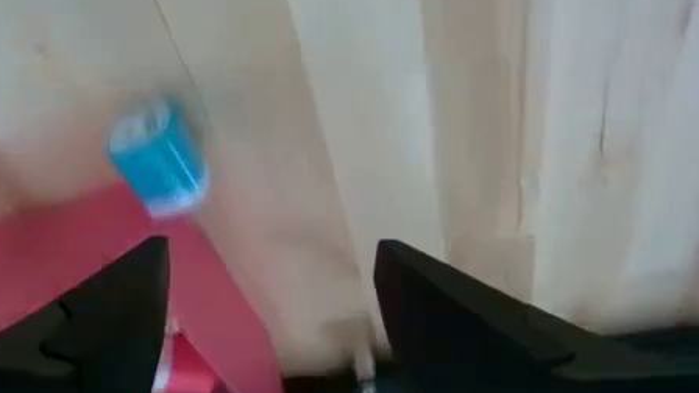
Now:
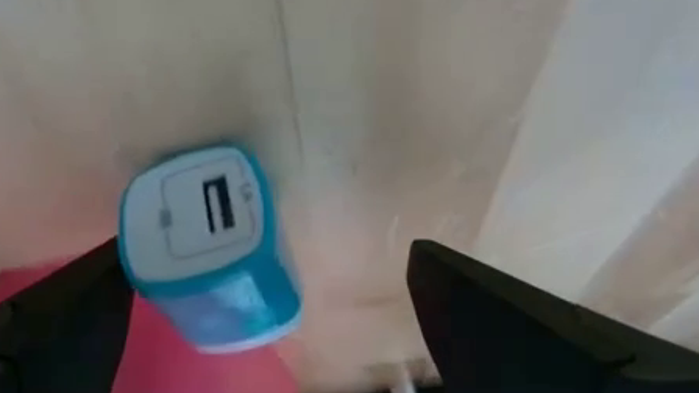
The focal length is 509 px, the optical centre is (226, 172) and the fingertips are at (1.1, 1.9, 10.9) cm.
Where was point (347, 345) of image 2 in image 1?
[306, 298]
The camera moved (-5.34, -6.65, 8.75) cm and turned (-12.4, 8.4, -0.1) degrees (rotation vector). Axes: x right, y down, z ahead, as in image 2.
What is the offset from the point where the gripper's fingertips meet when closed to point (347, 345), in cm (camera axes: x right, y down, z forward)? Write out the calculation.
In image 1: (306, 298)
Lens distortion: small
Without the rotation = (306, 298) rotated by (12.4, -8.4, 0.1) degrees = (229, 184)
Disparity in y = 184 - 345 = -161 px
Pixels from centre = 184 - 172 = 12 px
Depth = (focal length * move down - pixels from centre * move ahead) / disparity = (509 * (-6.65) - 12 * 8.75) / (-161) = (-3384.85 - 105) / (-161) = -3489.85 / (-161) = 21.7 cm
Right of the camera = (x - centre x) * depth / focal length = (347 - 226) * 21.7 / 509 = 5.2 cm
Down from the camera = (y - centre y) * depth / focal length = (345 - 172) * 21.7 / 509 = 7.4 cm
Offset = (right, down, depth) - fingertips = (5.2, 7.4, 21.7) - (1.1, 1.9, 10.9) = (4.1, 5.5, 10.8) cm
Between the fingers? no
